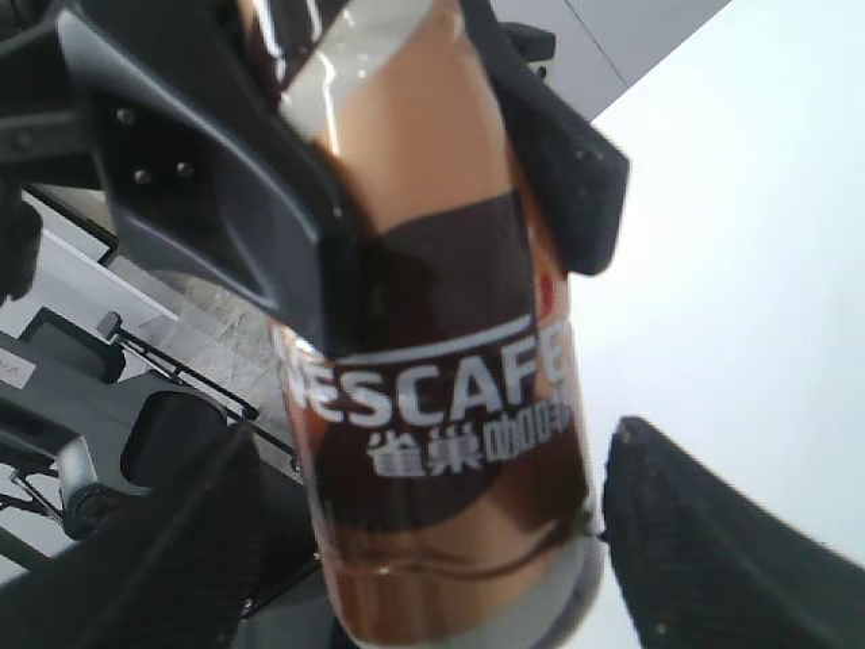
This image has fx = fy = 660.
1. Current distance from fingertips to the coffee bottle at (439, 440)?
1.6 centimeters
